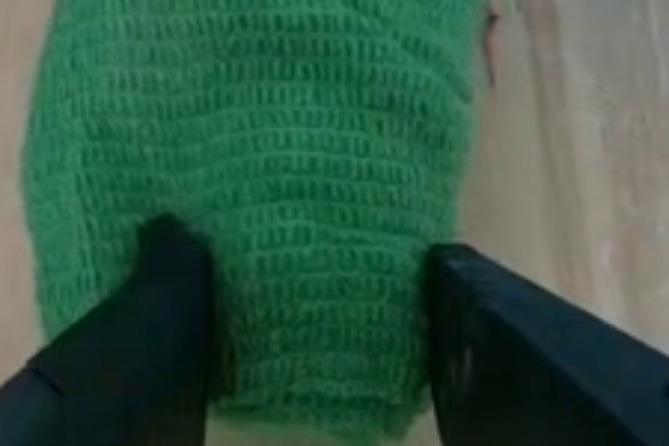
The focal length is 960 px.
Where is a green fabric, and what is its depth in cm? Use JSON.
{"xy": [269, 7], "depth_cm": 10.5}
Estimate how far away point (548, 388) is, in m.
0.07
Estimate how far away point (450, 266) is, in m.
0.10
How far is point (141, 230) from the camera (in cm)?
10.4
